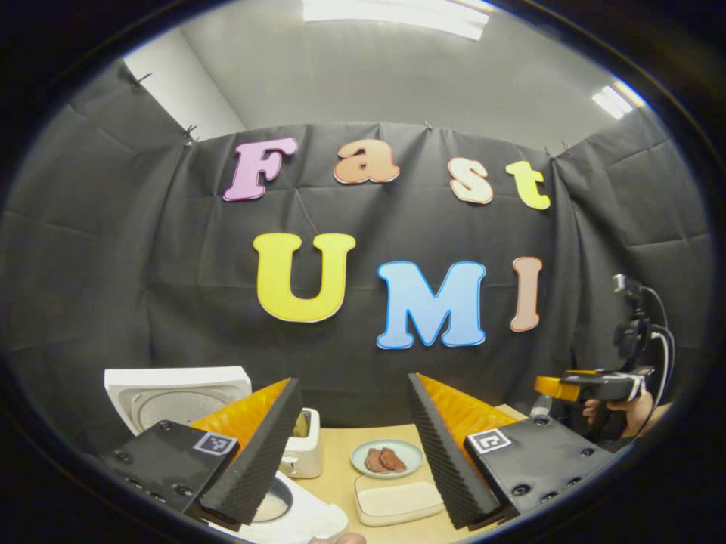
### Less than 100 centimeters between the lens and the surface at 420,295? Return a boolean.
True

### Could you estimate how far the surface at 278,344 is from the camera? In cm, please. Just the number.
55.6

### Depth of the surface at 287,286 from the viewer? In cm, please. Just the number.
56.6

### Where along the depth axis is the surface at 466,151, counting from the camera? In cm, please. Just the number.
64.0

